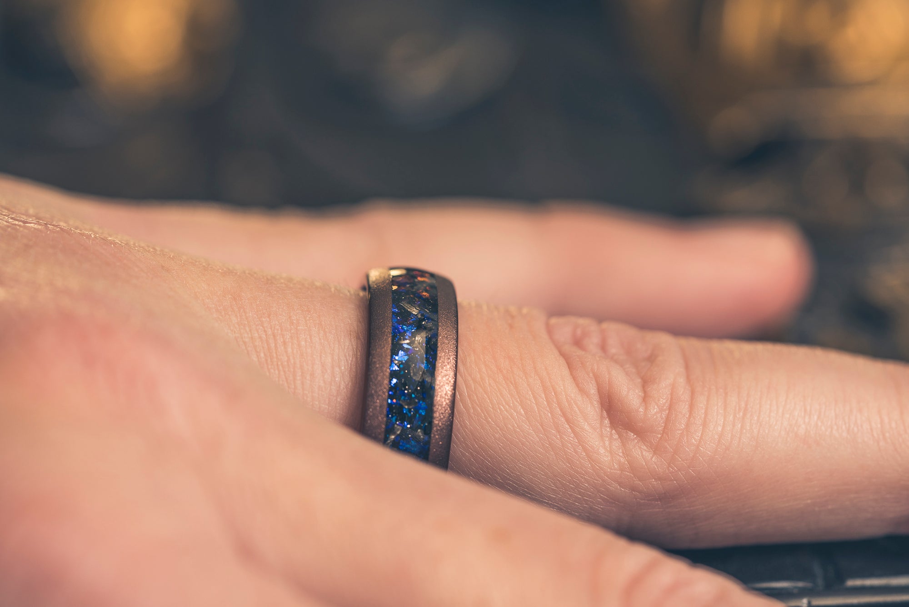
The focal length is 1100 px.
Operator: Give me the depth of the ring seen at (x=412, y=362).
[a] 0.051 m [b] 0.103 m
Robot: b
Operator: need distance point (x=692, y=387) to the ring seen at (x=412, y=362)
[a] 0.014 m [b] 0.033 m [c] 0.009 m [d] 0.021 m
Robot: b
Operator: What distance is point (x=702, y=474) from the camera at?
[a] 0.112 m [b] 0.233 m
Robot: a
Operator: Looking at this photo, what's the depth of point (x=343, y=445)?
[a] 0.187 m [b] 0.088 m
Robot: b
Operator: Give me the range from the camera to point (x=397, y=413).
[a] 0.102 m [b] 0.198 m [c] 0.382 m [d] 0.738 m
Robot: a
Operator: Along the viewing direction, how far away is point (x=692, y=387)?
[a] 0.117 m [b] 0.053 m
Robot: a
